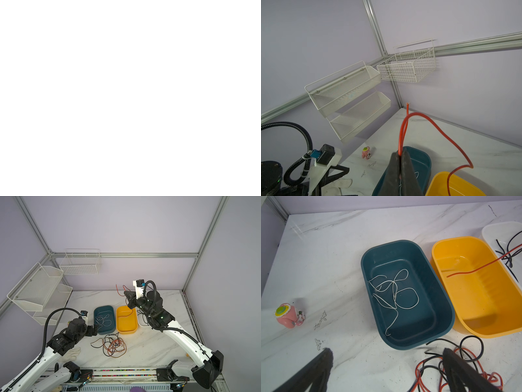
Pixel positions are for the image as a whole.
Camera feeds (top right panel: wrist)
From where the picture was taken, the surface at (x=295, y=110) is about 54.1 cm away.
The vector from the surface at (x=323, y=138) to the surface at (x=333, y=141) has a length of 5.2 cm.
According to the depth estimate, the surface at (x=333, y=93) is 60.4 cm from the camera.
